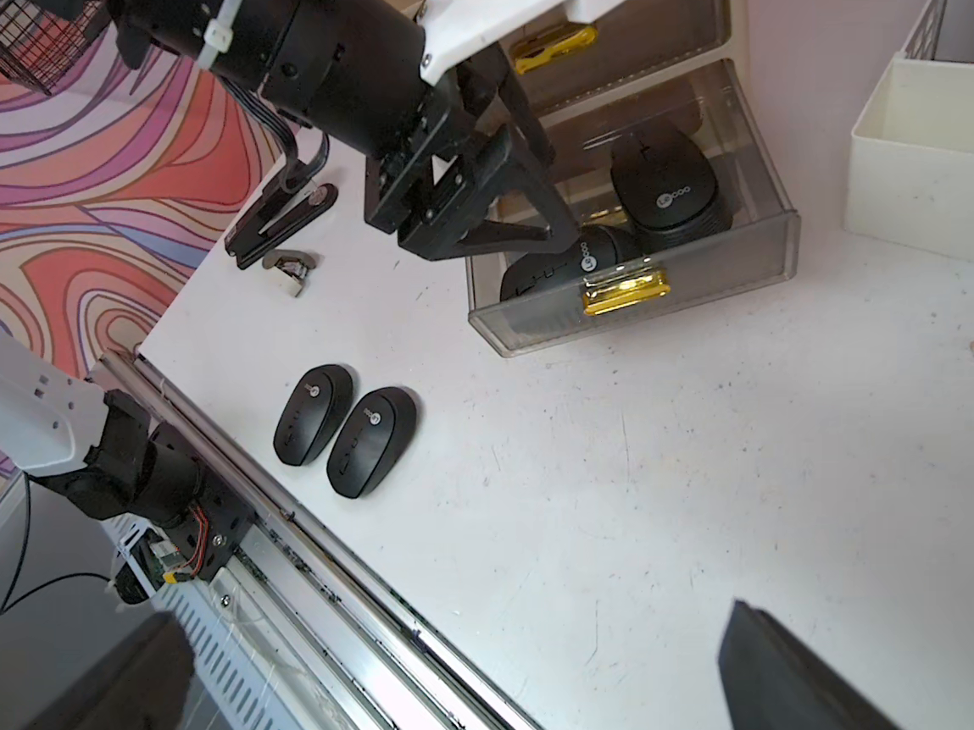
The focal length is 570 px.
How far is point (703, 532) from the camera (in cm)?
37.0
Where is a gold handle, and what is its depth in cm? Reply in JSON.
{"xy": [639, 285], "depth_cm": 35.8}
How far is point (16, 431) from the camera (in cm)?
42.2
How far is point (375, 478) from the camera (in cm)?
47.9
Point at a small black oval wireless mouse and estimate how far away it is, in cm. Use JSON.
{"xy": [662, 176], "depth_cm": 37.7}
